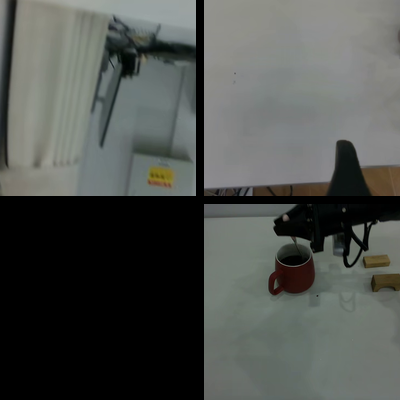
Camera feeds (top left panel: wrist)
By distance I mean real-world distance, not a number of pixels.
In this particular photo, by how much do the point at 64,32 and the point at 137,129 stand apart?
236.1 cm

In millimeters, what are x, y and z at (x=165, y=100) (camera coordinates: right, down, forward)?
(547, 20, 2974)

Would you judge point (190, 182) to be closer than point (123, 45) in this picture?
No

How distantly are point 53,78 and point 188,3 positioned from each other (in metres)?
0.310

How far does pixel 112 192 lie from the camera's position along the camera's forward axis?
9.845 feet

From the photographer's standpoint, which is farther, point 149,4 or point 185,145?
point 185,145

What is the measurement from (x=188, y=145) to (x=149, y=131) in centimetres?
32.7

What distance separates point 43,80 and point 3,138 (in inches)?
6.24

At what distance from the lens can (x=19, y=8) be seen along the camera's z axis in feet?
2.254

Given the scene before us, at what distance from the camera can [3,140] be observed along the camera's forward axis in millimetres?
760

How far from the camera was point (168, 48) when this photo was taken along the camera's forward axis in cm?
163.0

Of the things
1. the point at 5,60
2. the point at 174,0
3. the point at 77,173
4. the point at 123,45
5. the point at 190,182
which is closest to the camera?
the point at 174,0

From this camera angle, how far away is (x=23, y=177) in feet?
2.377

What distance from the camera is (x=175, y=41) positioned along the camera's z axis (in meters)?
1.470

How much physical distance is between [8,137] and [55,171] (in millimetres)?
118

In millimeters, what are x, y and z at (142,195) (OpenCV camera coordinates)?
(356, 782, 2944)

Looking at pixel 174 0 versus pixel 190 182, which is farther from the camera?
pixel 190 182

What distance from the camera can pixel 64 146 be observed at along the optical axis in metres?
0.749

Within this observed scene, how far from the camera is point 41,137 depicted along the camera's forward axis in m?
0.714

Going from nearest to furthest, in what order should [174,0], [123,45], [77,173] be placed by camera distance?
[174,0] → [77,173] → [123,45]

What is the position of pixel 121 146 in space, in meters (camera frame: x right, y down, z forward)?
(0.194, 0.394, 3.006)

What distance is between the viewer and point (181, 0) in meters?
0.471

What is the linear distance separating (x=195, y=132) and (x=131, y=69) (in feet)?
3.842
